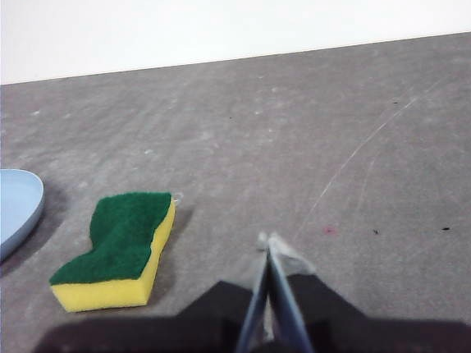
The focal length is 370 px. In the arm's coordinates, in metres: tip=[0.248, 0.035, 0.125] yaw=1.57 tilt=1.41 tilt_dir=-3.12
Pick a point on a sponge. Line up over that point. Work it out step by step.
Sponge: pixel (119, 249)
Spot straight below the gripper: below the image
Offset right in the image ≈ -0.116 m
Offset up in the image ≈ 0.102 m
Image right, in the arm's axes = (cos(yaw), sin(yaw)) = (cos(1.57), sin(1.57)) = (0.001, 1.000)
Image up, in the arm's axes = (-sin(yaw), cos(yaw)) = (-1.000, 0.001)
Move = offset right * image right + offset up * image up = -0.116 * (0.001, 1.000) + 0.102 * (-1.000, 0.001) = (-0.102, -0.116) m
Goal = tip + move = (0.248, 0.035) + (-0.102, -0.116) = (0.146, -0.081) m
Length of the move = sqrt((-0.102)^2 + (-0.116)^2) = 0.154 m
Lined up already (within 0.02 m)? 0.154 >= 0.02, so no
